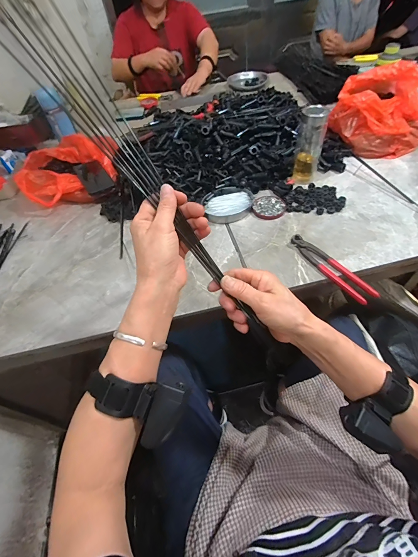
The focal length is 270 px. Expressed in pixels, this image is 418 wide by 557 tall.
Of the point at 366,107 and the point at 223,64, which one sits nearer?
the point at 366,107

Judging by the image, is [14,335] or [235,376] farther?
[235,376]

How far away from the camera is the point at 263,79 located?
1.209m

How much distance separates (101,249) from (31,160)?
461 millimetres

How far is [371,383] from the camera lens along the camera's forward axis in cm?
32.2

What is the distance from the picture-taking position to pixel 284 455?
0.491 metres

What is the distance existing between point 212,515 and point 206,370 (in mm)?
659

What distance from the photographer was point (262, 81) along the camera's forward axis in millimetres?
1209

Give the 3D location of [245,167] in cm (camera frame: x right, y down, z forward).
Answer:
(9.9, -30.6, 75.6)

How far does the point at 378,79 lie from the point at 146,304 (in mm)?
955

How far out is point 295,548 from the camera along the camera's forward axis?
29.9 centimetres

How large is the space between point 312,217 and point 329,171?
8.60 inches

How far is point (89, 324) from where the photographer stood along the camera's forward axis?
53.2 cm

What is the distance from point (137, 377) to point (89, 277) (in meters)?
0.380

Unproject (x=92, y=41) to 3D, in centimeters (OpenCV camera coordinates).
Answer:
(-66.6, -136.0, 157.0)

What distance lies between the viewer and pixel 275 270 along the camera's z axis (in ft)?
1.897

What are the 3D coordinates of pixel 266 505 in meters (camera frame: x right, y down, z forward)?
(0.085, 0.339, 0.409)

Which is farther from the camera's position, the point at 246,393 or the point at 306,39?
the point at 306,39

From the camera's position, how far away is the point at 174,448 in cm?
51.0

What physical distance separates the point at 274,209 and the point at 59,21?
1.708 m

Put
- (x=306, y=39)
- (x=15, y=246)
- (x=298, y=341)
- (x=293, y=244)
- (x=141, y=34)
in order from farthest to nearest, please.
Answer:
1. (x=306, y=39)
2. (x=141, y=34)
3. (x=15, y=246)
4. (x=293, y=244)
5. (x=298, y=341)

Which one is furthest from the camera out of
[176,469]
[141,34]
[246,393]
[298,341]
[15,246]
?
[141,34]

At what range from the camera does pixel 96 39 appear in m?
1.569
